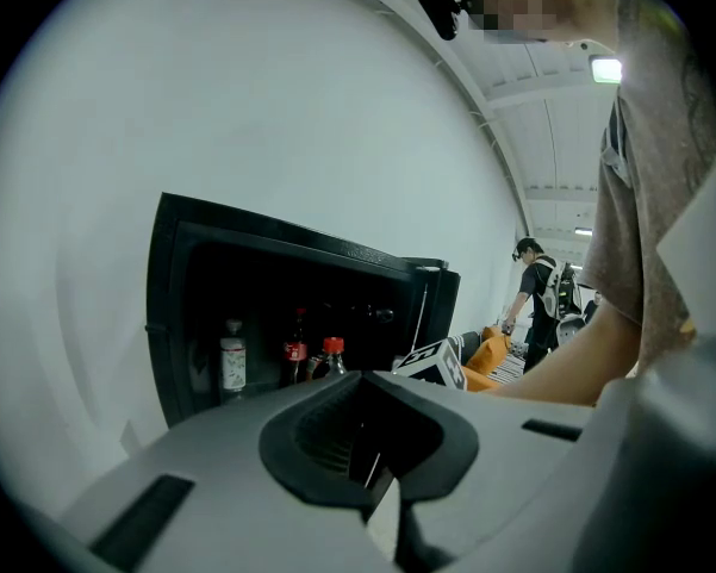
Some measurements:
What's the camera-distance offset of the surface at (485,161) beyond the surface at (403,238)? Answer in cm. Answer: 55.0
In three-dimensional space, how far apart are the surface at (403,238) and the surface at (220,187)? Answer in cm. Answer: 71.4
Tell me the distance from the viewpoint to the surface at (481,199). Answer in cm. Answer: 134.5
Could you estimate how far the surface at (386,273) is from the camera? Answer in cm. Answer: 24.9
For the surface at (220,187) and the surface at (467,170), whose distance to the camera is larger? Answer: surface at (467,170)
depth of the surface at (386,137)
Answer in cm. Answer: 65.1
